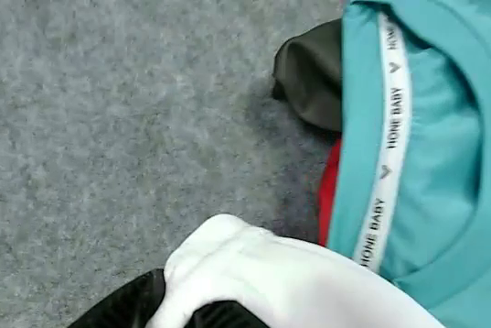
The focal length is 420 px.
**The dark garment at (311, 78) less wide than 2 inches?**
Yep

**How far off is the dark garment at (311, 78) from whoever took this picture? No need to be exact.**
Approximately 8 inches

